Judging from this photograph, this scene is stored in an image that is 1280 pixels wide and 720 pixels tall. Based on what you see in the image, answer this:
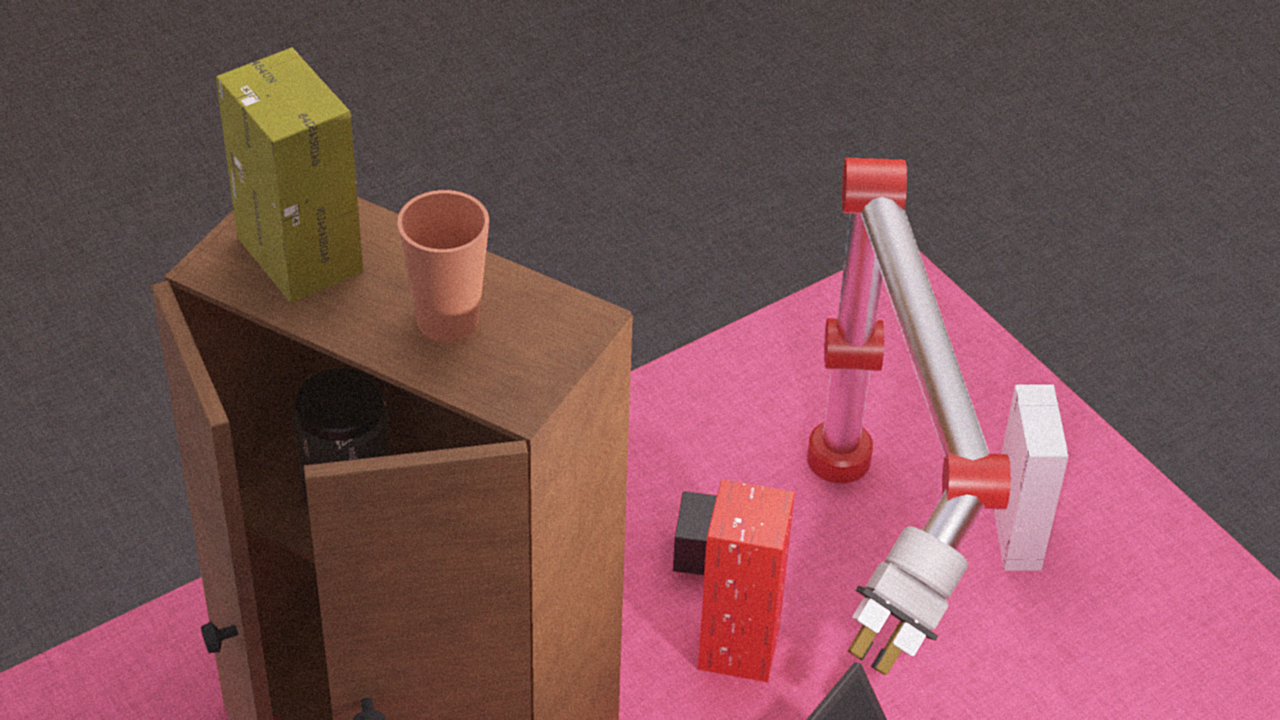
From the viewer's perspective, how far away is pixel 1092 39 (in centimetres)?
404.2

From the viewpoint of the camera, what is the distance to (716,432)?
256.0 centimetres

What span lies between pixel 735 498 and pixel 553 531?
0.36 m

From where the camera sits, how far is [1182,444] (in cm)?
339.6

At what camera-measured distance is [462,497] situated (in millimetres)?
1791

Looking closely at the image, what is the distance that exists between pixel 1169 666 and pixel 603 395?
0.79 m

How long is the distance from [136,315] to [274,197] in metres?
1.79

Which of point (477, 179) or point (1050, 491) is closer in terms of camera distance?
point (1050, 491)

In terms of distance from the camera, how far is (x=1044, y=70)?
3980 mm

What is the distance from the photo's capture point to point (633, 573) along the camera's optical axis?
95.33 inches

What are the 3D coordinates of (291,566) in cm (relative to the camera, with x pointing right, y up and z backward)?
(-33.9, -20.1, -228.7)

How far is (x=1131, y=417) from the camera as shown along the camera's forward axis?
11.253 feet

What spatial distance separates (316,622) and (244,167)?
671 mm

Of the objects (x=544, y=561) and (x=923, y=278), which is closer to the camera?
(x=544, y=561)

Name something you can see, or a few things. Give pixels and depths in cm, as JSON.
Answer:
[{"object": "box", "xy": [1031, 476], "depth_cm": 232.9}]

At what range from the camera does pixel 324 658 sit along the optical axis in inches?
91.67

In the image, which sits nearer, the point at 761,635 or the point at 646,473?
the point at 761,635

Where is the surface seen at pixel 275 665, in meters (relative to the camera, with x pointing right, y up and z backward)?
(-0.360, -0.301, -2.321)
